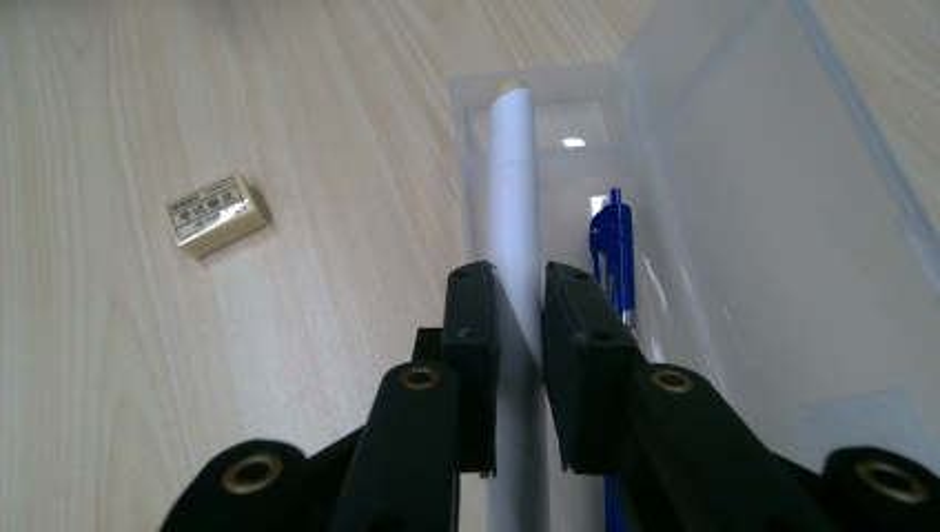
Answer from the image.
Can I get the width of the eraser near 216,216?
3.2 cm.
